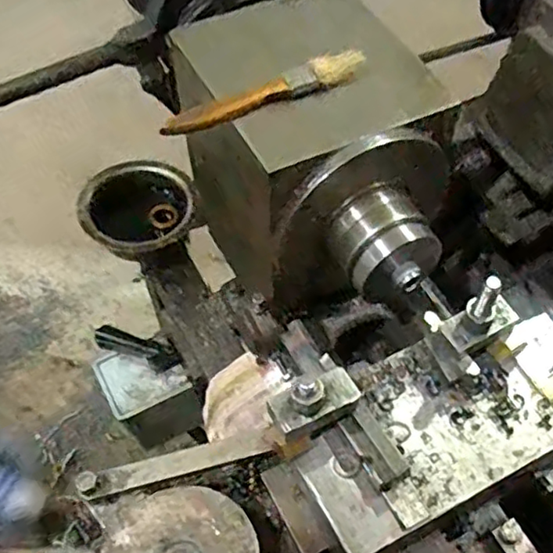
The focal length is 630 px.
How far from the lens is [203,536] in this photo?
1.286ft

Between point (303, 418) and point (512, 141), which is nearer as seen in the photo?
point (303, 418)

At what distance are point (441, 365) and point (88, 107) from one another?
1530 millimetres

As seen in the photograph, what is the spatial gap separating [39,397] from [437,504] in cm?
129.3

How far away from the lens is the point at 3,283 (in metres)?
1.64

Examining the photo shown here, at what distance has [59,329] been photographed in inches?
61.72

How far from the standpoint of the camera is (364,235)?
44.5 cm

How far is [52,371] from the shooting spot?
1.50m

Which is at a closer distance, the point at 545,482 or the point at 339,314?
the point at 545,482

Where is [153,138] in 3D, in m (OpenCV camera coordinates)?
(-0.320, -0.354, 1.724)

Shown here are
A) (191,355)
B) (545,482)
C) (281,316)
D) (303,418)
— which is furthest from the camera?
(191,355)

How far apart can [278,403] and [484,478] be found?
14.4cm

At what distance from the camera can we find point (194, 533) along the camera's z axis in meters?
0.39

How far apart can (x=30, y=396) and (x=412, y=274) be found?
4.156 ft

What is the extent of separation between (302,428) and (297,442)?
15 millimetres

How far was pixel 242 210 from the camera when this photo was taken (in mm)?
558

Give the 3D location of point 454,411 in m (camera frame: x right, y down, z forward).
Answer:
(0.122, 0.093, 0.414)

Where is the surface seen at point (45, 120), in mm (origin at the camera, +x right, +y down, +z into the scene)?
(-610, -402, 1758)

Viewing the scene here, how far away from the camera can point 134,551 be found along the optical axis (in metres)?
0.39

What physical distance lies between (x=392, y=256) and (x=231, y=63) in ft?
0.78

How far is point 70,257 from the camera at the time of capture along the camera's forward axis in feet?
5.61

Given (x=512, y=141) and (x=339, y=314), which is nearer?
(x=339, y=314)

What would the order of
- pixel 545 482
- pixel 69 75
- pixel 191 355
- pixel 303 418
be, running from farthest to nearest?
1. pixel 191 355
2. pixel 69 75
3. pixel 545 482
4. pixel 303 418
